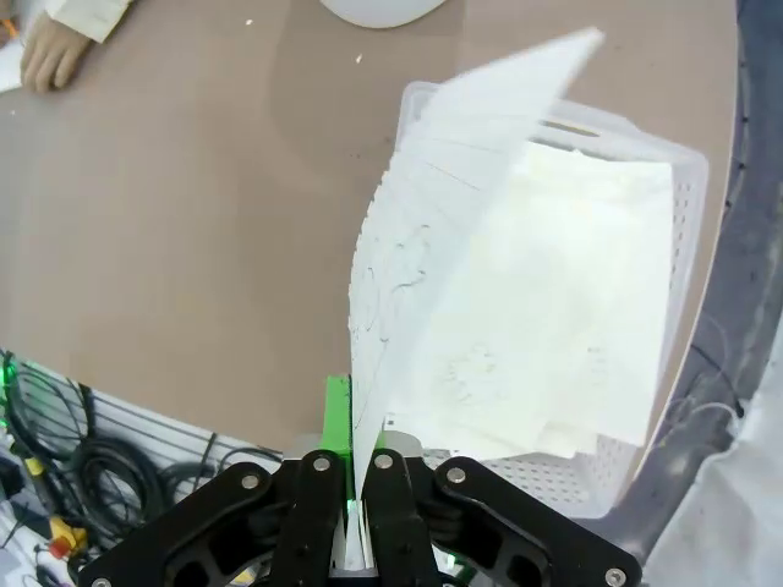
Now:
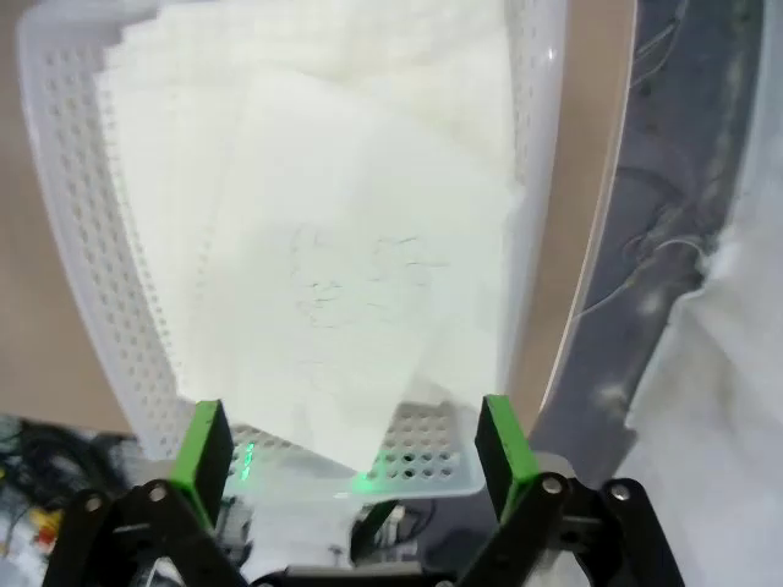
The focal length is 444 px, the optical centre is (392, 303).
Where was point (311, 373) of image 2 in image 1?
[498, 405]
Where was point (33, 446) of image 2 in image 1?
[91, 456]
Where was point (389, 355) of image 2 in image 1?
[562, 396]
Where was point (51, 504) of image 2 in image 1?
[74, 520]
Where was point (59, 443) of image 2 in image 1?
[122, 460]
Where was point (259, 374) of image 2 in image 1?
[456, 400]
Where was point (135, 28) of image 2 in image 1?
[452, 123]
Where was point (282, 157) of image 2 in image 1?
[537, 240]
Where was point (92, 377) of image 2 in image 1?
[266, 385]
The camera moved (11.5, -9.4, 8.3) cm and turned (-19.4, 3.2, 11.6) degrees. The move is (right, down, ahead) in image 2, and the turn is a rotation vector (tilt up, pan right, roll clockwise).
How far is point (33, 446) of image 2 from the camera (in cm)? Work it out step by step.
Match in image 1: (91, 456)
Lens distortion: too large to triangulate
Estimated depth ≈ 54.5 cm
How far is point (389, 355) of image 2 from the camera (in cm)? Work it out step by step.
Match in image 1: (562, 396)
Lens distortion: too large to triangulate
Estimated depth ≈ 24.7 cm
